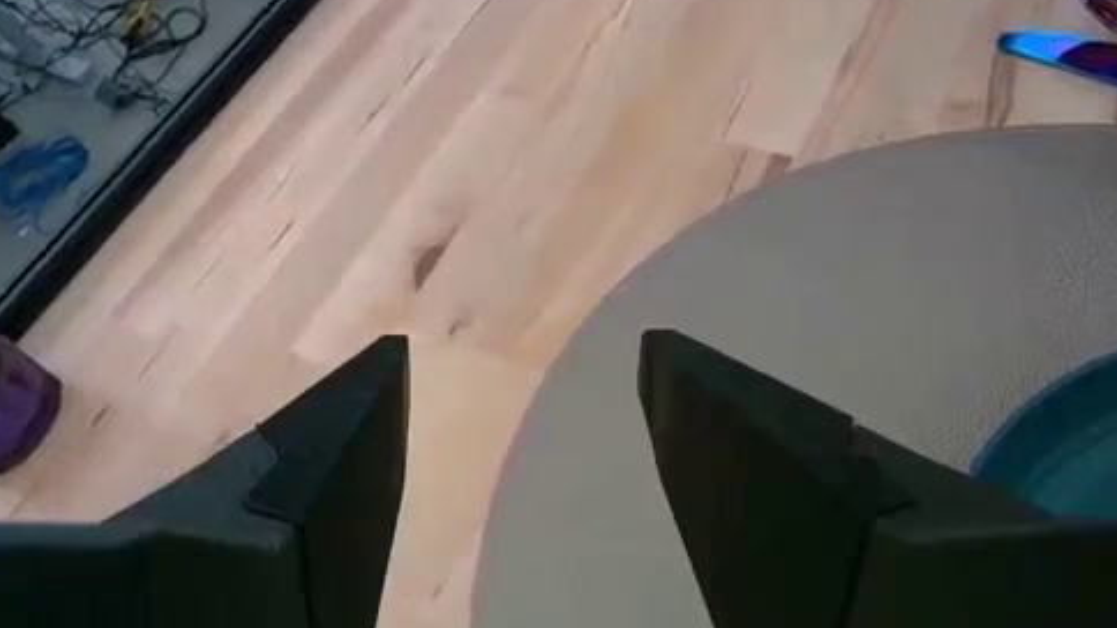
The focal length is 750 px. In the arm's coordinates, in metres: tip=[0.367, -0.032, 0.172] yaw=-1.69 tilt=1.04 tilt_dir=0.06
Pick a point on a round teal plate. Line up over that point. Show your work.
Round teal plate: at (1085, 453)
Going straight down, the gripper lands at: (656, 622)
Gap right in the picture ≈ 0.130 m
Gap up in the picture ≈ 0.030 m
Picture right, in the arm's axes = (cos(yaw), sin(yaw)) = (cos(-1.69), sin(-1.69)) = (-0.119, -0.993)
Picture up, in the arm's axes = (-sin(yaw), cos(yaw)) = (0.993, -0.119)
Move = gap right × picture right + gap up × picture up = 0.130 × (-0.119, -0.993) + 0.030 × (0.993, -0.119) = (0.014, -0.133) m
Target = tip + move = (0.367, -0.032) + (0.014, -0.133) = (0.381, -0.165) m
Distance to move = √(0.014² + (-0.133)²) = 0.134 m
Already lined up (within 0.02 m)? 0.134 ≥ 0.02, so no
